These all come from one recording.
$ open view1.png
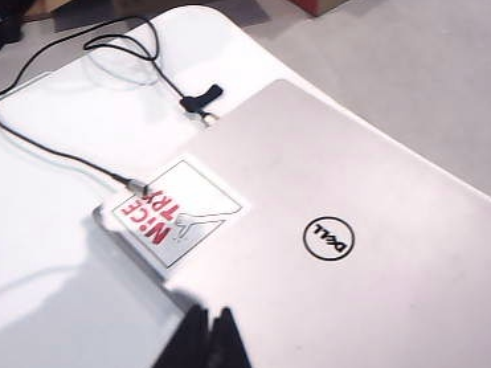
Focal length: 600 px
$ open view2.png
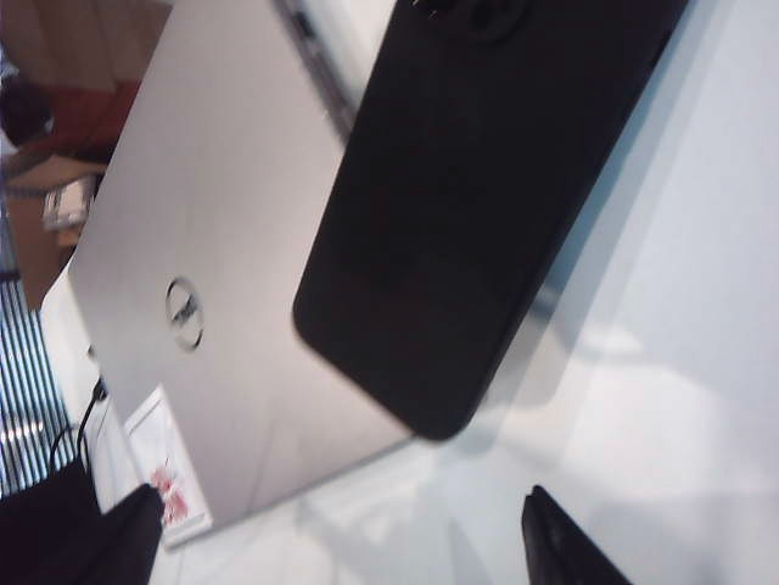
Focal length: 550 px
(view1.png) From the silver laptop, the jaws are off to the left as seen in the photo.
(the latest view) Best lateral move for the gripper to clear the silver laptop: right.
